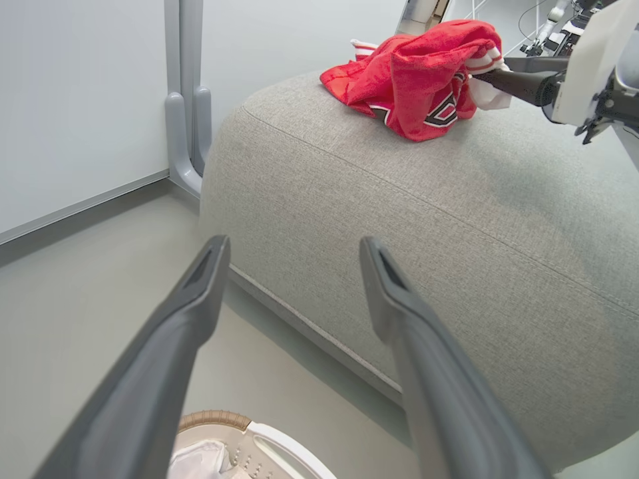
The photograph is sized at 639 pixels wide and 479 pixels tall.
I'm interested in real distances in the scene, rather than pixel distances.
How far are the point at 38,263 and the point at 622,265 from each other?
0.820m

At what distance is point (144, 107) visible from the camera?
0.581 metres

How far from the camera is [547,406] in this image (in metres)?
0.314

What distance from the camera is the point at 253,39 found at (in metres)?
0.715

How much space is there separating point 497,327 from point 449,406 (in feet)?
0.952

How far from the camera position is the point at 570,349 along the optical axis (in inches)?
11.49

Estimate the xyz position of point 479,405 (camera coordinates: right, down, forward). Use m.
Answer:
(0.032, 0.033, 0.065)

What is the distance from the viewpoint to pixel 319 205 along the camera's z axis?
0.364m

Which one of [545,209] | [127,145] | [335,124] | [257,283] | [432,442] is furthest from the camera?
[127,145]

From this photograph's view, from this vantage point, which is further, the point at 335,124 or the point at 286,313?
the point at 286,313

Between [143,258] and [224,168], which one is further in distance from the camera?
[143,258]

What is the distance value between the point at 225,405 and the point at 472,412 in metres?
0.473

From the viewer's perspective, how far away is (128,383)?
0.196ft

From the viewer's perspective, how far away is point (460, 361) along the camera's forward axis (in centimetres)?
7.3

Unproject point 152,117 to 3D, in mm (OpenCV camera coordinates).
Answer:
(-325, -239, 604)

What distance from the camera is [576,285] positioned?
294mm

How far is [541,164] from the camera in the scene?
15.19 inches

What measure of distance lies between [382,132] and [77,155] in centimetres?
51.1

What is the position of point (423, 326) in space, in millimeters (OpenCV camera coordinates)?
(26, 22, 84)

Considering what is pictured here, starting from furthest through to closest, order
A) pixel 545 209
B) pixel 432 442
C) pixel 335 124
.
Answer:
pixel 335 124, pixel 545 209, pixel 432 442

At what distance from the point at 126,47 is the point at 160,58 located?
6.9 cm

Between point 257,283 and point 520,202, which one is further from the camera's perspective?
point 257,283

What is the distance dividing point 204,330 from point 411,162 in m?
0.314
